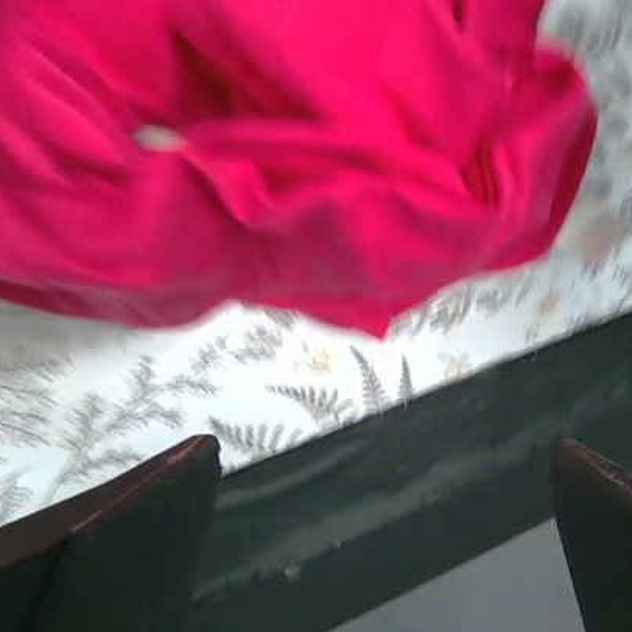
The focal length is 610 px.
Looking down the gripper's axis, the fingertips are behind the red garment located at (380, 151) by 8 centimetres.
